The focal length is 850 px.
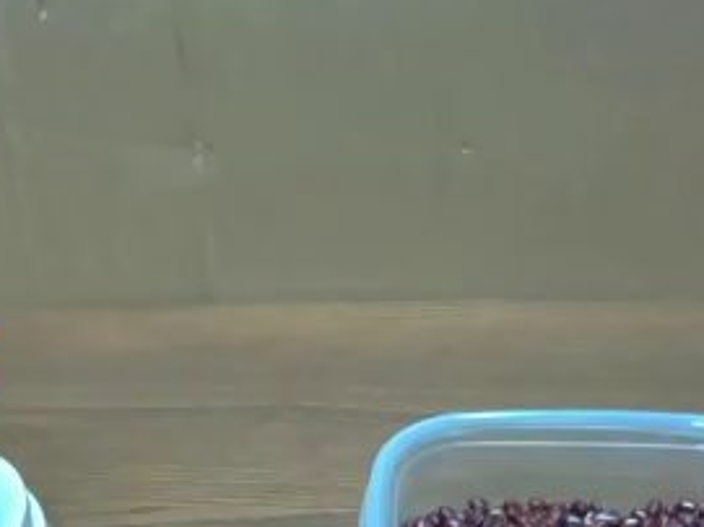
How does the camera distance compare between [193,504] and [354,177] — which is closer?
[193,504]

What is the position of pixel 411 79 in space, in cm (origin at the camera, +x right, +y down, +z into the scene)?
(3.9, -12.3, 58.0)

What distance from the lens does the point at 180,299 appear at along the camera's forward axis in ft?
2.133

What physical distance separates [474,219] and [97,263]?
288 millimetres

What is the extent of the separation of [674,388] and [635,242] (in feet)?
0.446

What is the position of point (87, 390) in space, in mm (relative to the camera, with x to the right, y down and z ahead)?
(-171, 82, 527)

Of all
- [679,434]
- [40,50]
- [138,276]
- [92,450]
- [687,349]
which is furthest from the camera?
[138,276]

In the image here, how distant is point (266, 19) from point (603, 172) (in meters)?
0.250

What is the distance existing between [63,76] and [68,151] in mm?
54

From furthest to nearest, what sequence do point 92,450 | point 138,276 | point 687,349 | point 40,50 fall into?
point 138,276 > point 40,50 > point 687,349 > point 92,450

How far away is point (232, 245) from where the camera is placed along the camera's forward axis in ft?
2.071

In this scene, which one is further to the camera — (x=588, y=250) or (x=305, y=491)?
(x=588, y=250)

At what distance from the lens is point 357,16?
22.44 inches

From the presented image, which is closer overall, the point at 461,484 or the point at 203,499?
the point at 461,484

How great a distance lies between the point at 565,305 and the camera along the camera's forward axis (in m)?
0.610

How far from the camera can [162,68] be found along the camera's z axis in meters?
0.592

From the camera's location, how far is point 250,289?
64.2 cm

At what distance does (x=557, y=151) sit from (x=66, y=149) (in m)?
0.351

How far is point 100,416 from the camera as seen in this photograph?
49.5 centimetres

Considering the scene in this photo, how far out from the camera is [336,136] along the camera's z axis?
23.53 inches

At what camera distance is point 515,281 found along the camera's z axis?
0.621 meters

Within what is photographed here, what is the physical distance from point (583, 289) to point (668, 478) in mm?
292

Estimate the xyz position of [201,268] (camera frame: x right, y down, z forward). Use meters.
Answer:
(-0.116, 0.005, 0.641)
